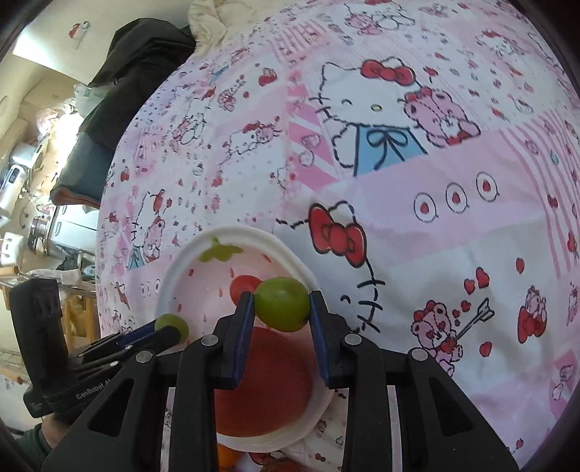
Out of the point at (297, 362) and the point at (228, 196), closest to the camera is the point at (297, 362).
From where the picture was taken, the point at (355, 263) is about 12.8 centimeters away.
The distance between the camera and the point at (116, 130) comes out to 44.0 centimeters.
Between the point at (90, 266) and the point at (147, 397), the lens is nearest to the point at (147, 397).
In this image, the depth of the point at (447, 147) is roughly 10.2 centimeters.
